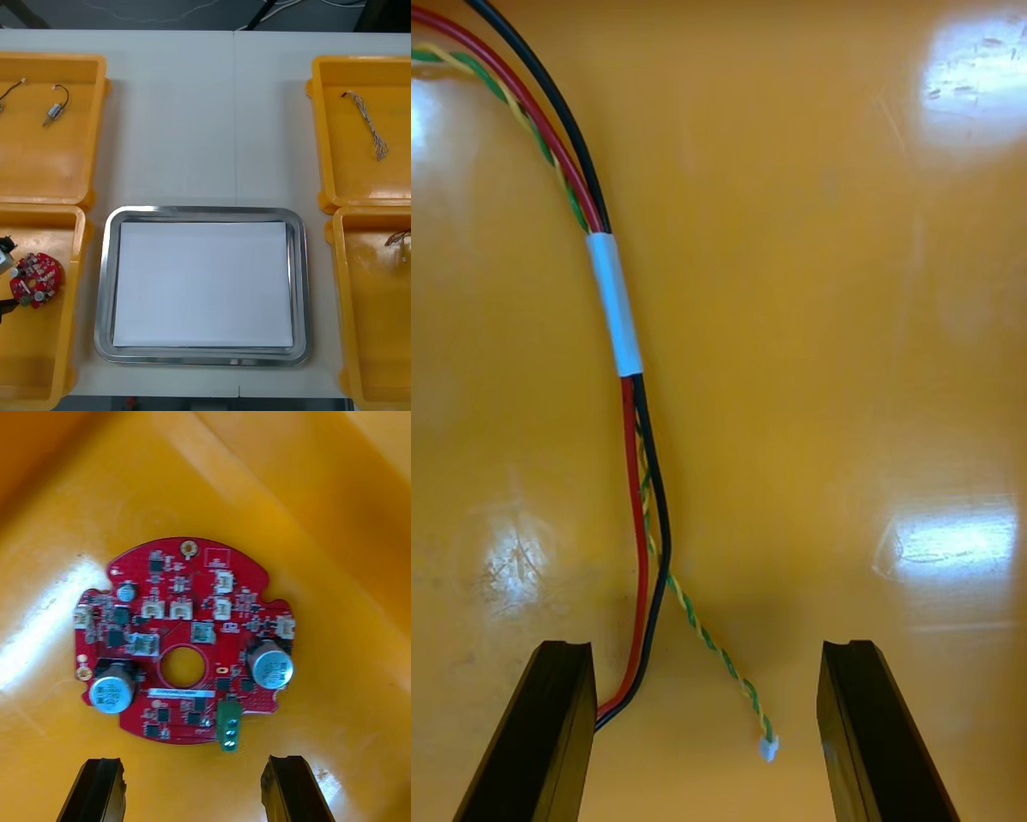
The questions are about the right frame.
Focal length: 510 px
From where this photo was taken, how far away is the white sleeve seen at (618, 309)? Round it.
It's about 9 cm away.

